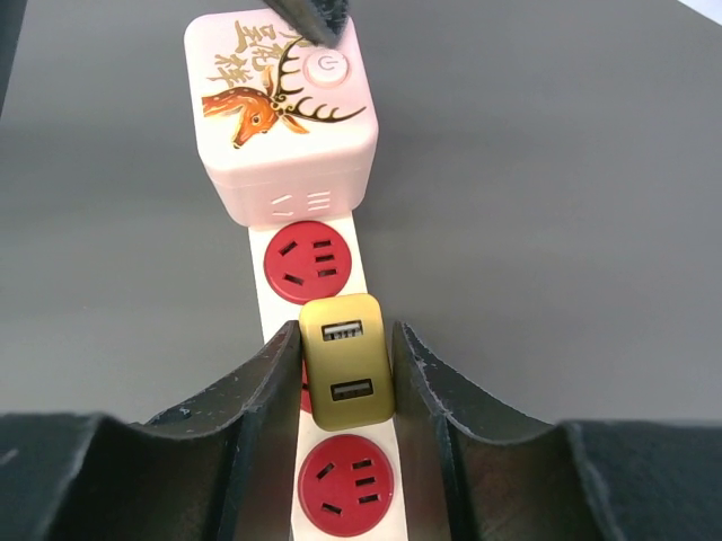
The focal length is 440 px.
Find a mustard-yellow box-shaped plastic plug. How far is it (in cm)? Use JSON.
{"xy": [342, 327], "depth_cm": 13.9}
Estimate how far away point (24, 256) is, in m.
0.21
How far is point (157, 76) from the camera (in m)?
0.23
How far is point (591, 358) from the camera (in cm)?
21.6
